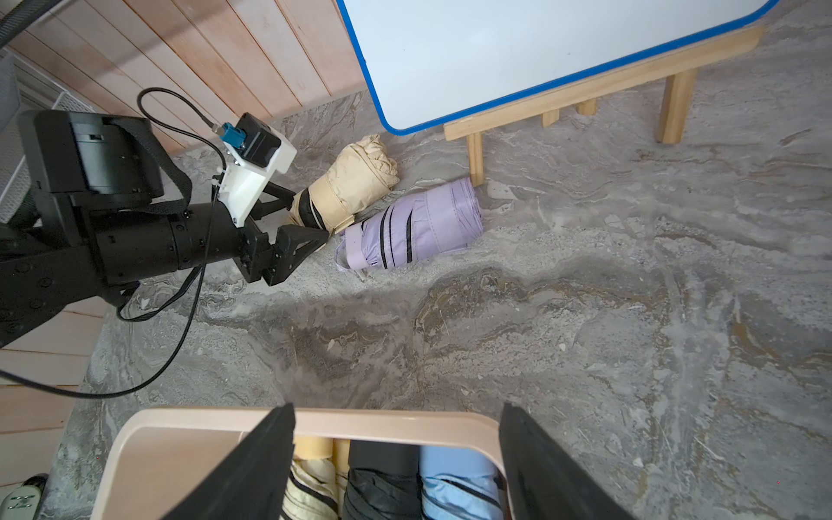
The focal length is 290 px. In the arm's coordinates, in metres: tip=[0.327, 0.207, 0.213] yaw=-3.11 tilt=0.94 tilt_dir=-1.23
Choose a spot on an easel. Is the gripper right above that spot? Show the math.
Easel: pixel (474, 154)
Spot straight below the gripper: (445, 412)
Offset right in the image ≈ 0.019 m
Offset up in the image ≈ 0.227 m
Image right, in the arm's axes = (cos(yaw), sin(yaw)) = (cos(-3.11), sin(-3.11)) = (-1.000, -0.032)
Image up, in the arm's axes = (-sin(yaw), cos(yaw)) = (0.032, -1.000)
Move = offset right * image right + offset up * image up = 0.019 * (-1.000, -0.032) + 0.227 * (0.032, -1.000) = (-0.012, -0.228) m
Goal = tip + move = (0.327, 0.207) + (-0.012, -0.228) = (0.315, -0.021) m
Length of the move = sqrt((-0.012)^2 + (-0.228)^2) = 0.228 m
Lined up (within 0.02 m)? 0.228 >= 0.02, so no
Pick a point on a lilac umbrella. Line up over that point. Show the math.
Lilac umbrella: pixel (418, 225)
Spot straight below the gripper: (445, 412)
Offset right in the image ≈ -0.045 m
Offset up in the image ≈ 0.160 m
Image right, in the arm's axes = (cos(yaw), sin(yaw)) = (cos(-3.11), sin(-3.11)) = (-1.000, -0.032)
Image up, in the arm's axes = (-sin(yaw), cos(yaw)) = (0.032, -1.000)
Move = offset right * image right + offset up * image up = -0.045 * (-1.000, -0.032) + 0.160 * (0.032, -1.000) = (0.050, -0.159) m
Goal = tip + move = (0.327, 0.207) + (0.050, -0.159) = (0.377, 0.048) m
Length of the move = sqrt(0.050^2 + (-0.159)^2) = 0.167 m
Lined up already (within 0.02 m)? 0.167 >= 0.02, so no
